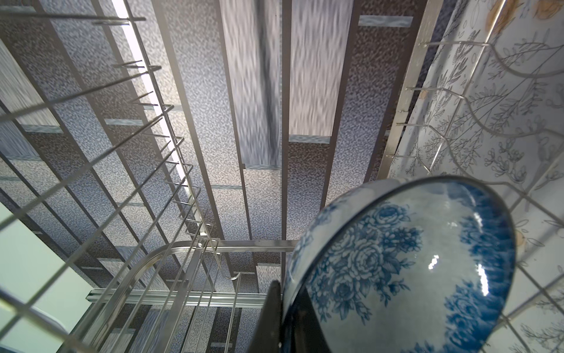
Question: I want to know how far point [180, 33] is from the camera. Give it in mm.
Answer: 291 mm

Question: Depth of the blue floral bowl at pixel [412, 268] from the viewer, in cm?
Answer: 12.5 cm

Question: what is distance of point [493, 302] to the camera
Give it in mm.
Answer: 106 mm

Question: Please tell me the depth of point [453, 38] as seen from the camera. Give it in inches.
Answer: 9.0 in

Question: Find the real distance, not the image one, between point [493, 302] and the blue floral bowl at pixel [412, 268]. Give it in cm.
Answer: 3.8 cm

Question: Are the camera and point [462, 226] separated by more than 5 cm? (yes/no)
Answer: Yes

